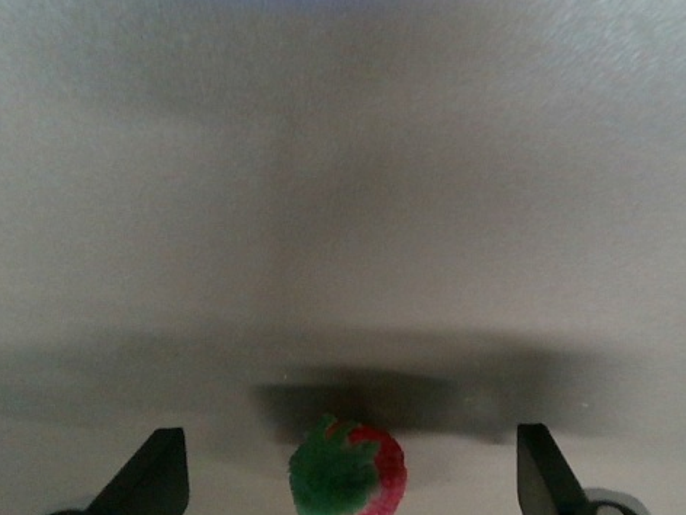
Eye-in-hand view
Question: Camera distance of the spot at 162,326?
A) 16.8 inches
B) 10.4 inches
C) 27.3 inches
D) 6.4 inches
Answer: D)

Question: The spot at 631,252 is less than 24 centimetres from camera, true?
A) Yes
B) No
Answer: A)

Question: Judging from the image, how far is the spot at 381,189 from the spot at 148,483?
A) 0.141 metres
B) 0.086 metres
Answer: B)

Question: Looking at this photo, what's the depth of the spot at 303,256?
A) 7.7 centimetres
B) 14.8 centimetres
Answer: B)

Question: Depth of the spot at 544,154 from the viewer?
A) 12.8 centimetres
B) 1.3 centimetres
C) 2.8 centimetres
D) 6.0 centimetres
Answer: A)

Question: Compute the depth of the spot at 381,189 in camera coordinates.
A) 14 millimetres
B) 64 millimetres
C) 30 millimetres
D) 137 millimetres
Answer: D)

